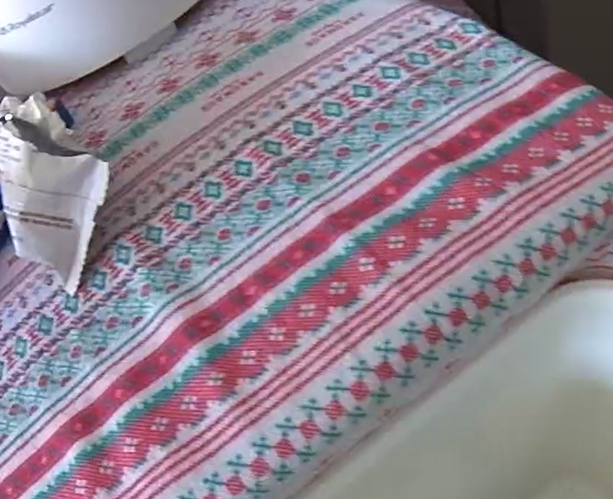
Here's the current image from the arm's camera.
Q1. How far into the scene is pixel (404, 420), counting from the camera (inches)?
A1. 9.7 in

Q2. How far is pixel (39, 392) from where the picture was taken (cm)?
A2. 26.8 cm

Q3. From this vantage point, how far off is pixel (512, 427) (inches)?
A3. 12.1 in

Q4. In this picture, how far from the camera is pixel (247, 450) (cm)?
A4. 21.3 cm

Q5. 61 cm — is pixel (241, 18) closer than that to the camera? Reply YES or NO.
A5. YES

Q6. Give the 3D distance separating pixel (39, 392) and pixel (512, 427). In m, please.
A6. 0.243 m

